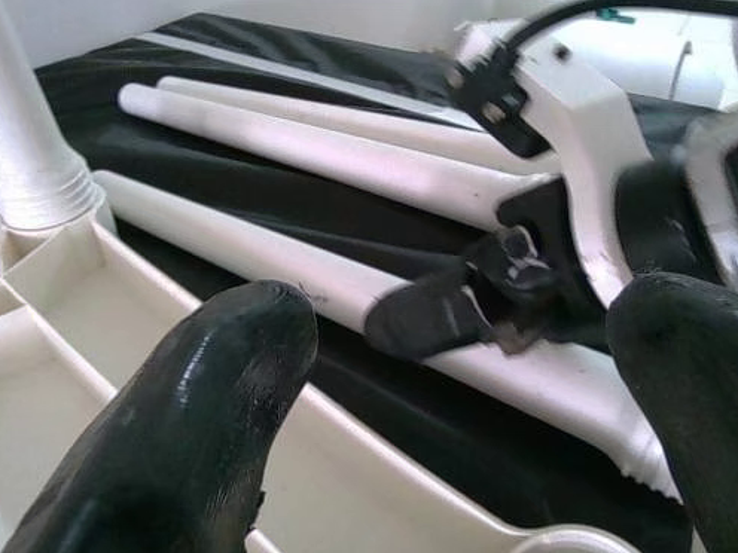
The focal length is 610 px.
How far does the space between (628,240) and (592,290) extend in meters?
0.021

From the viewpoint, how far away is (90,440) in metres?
0.063

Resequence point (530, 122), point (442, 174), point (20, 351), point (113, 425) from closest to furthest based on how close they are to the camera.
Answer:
point (113, 425) → point (530, 122) → point (20, 351) → point (442, 174)

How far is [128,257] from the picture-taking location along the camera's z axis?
296 mm

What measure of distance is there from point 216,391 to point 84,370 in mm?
205

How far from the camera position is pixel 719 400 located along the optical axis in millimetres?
69

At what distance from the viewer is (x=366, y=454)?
20.2 cm

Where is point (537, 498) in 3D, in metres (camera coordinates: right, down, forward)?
(0.062, 0.081, 0.216)

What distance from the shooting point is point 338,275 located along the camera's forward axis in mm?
276

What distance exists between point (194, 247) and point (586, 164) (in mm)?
222

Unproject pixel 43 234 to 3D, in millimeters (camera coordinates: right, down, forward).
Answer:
(-147, -19, 284)

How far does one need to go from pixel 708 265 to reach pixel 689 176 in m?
0.026

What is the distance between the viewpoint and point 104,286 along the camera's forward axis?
0.989ft

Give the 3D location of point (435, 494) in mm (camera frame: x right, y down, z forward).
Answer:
(21, 68, 186)

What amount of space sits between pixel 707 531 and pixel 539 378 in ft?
0.508

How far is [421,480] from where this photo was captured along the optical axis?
189mm

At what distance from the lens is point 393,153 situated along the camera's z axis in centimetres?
36.7

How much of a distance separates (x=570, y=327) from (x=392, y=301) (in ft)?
0.233

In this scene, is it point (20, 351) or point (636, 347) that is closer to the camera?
point (636, 347)

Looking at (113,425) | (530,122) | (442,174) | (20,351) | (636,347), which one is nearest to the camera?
(113,425)

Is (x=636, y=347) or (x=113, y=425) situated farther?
(x=636, y=347)

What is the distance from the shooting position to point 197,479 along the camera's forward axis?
63 mm

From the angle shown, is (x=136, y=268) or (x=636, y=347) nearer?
(x=636, y=347)
